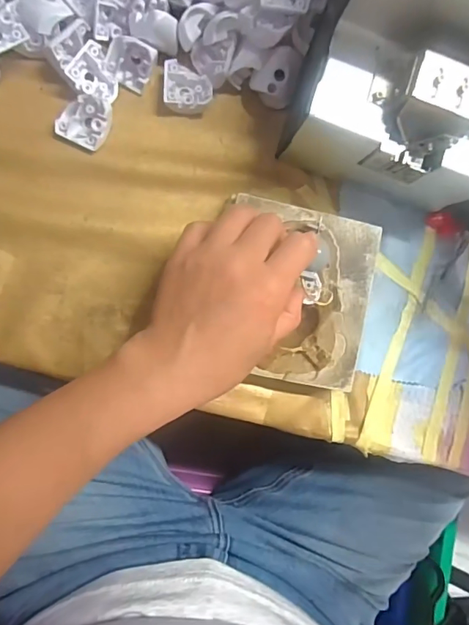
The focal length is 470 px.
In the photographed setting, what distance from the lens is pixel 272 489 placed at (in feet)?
1.471

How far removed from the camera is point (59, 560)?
37.3 centimetres

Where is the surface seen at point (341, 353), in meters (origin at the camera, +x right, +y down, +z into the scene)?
(0.072, 0.028, 0.316)

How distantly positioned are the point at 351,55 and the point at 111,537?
385 millimetres

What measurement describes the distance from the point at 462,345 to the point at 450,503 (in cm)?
15.8

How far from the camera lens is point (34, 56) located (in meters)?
0.313

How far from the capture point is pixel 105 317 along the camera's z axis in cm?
31.8

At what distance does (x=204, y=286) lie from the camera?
0.798 ft

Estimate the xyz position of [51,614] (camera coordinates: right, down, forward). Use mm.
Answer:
(-132, 218, 340)

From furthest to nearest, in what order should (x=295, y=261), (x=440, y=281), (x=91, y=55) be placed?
(x=440, y=281) > (x=91, y=55) > (x=295, y=261)

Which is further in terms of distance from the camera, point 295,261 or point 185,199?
point 185,199

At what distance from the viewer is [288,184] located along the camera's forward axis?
0.334 metres

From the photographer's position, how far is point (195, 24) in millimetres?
309

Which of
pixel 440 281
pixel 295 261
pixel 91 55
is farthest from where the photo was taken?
pixel 440 281

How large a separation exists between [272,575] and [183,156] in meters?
0.338

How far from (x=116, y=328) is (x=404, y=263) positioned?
0.214 m

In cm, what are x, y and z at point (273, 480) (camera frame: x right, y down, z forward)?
(3.8, 16.2, 45.5)

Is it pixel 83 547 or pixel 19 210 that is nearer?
pixel 19 210

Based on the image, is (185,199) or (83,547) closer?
(185,199)

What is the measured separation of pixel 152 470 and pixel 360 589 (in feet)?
0.700

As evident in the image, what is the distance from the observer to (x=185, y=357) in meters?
0.239

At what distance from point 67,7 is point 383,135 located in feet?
0.717

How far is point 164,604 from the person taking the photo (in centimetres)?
32.1
